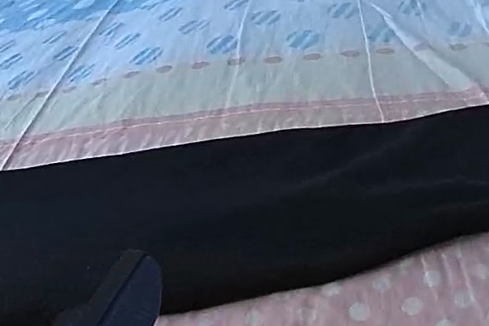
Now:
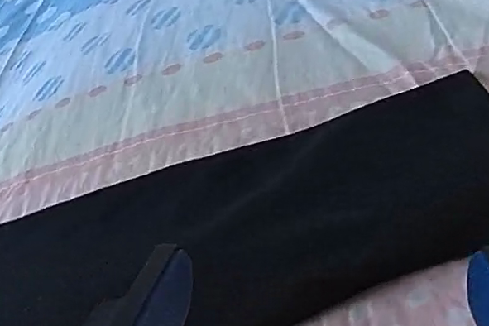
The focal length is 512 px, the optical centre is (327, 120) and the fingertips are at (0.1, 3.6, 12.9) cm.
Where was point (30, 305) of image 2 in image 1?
[116, 230]
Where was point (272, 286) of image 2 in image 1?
[382, 225]
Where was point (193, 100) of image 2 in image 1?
[295, 86]
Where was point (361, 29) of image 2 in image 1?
[444, 55]
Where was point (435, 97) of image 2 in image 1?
out of view
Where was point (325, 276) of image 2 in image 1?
[419, 225]
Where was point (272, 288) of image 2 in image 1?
[382, 226]
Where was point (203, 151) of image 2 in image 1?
[309, 124]
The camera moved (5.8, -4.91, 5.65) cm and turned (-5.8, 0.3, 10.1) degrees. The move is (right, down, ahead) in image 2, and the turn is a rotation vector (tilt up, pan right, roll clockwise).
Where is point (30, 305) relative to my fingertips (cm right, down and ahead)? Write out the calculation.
Match in image 1: (116, 230)
Lens distortion: too large to triangulate
Depth by eye ≈ 23.4 cm
Right of the camera ≈ -16.4 cm
Down from the camera ≈ 10.2 cm
From the fingertips = (right, down, depth) − fingertips = (-16.4, 10.2, 23.4) − (0.1, 3.6, 12.9) = (-16.5, 6.6, 10.5) cm
Between the fingers? no
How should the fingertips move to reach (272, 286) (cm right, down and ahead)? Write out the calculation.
Match in image 1: (382, 225)
Lens distortion: small
Without the rotation = (382, 225) rotated by (5.8, -0.3, -10.1) degrees = (391, 161)
Disparity in y = 161 − 286 = -125 px
Pixels from centre = 161 − 120 = 41 px
Depth = (focal length × move down − pixels from centre × move ahead) ÷ disparity = (512 × (-4.91) − 41 × 5.65) ÷ (-125) = (-2513.92 − 231.65) ÷ (-125) = -2745.57 ÷ (-125) = 22.0 cm
Right of the camera ≈ -2.4 cm
Down from the camera ≈ 7.4 cm
From the fingertips = (right, down, depth) − fingertips = (-2.4, 7.4, 22.0) − (0.1, 3.6, 12.9) = (-2.5, 3.8, 9.1) cm
Between the fingers? no
